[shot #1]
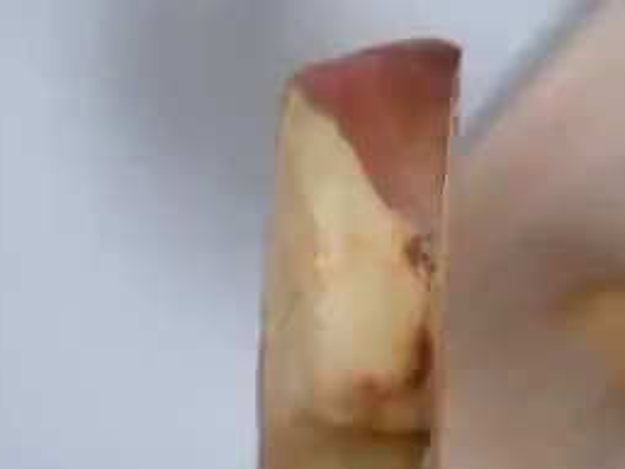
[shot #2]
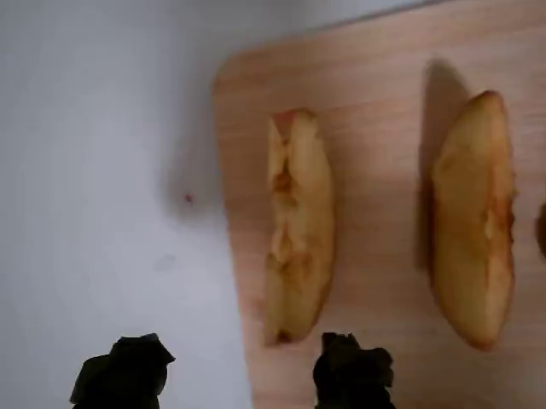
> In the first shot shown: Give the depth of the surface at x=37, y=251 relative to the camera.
271 millimeters
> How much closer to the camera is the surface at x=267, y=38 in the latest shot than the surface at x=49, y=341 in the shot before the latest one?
155 millimeters
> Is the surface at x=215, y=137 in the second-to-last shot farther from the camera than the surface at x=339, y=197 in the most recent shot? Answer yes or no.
yes
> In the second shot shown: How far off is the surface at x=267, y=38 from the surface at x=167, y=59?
46 millimeters
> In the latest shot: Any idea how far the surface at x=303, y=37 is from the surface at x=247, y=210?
71 millimeters
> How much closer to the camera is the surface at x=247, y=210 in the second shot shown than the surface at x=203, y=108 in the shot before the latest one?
100 millimeters
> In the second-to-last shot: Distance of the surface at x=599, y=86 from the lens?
176 millimeters
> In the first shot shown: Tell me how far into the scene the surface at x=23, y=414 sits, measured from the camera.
287 millimeters
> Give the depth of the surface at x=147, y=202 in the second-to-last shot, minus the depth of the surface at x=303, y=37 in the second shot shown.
127 millimeters
